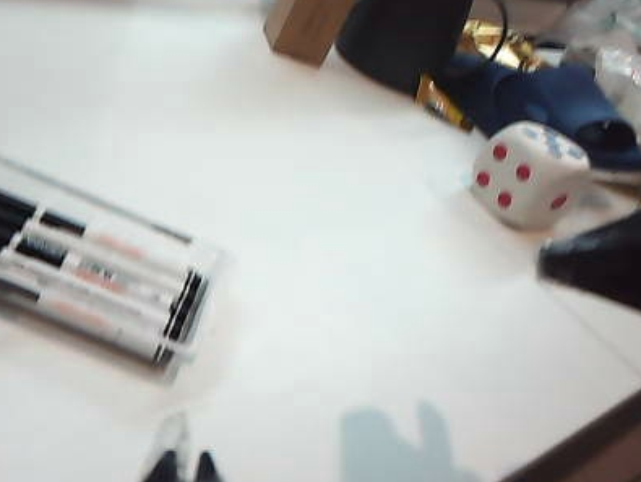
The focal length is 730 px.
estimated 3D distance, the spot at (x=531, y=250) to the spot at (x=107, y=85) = 43 centimetres
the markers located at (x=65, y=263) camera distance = 42 centimetres
